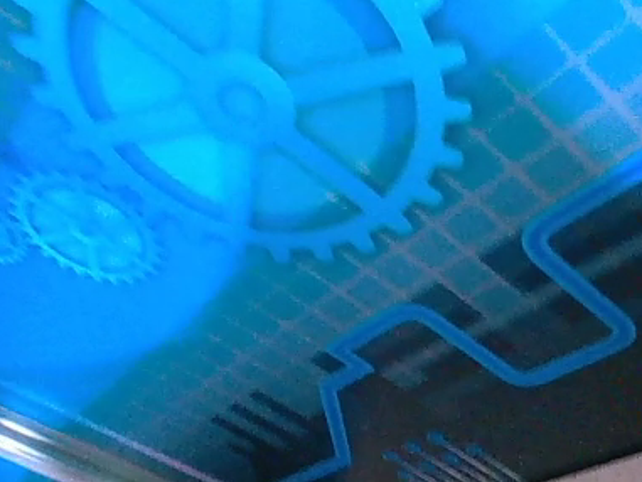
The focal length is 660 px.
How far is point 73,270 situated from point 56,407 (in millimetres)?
279

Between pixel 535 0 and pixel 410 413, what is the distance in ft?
1.41

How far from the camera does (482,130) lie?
0.40 meters

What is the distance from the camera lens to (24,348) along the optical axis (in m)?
0.72

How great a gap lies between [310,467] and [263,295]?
311 millimetres

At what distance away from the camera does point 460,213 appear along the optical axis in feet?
1.49

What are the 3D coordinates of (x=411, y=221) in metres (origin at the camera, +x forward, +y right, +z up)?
(0.469, 0.065, 0.014)

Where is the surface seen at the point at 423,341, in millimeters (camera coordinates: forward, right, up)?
(561, 89, -87)

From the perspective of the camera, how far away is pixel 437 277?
0.50 metres

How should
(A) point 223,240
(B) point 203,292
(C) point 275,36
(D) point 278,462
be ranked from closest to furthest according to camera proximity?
(C) point 275,36 < (A) point 223,240 < (B) point 203,292 < (D) point 278,462

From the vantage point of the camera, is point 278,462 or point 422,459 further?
point 278,462

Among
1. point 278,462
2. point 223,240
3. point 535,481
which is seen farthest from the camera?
point 278,462

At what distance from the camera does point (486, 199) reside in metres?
0.44

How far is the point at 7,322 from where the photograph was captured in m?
0.69

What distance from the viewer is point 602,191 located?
0.41 metres

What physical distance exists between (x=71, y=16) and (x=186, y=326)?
11.79 inches

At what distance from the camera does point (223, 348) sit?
2.102 feet

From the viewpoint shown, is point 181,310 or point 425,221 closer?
point 425,221

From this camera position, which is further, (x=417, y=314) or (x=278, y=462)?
(x=278, y=462)

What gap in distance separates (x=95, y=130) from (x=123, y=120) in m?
0.03

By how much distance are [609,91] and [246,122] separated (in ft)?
0.74

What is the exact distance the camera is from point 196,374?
688mm

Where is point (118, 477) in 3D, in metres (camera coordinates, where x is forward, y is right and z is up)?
(0.881, -0.264, -0.312)
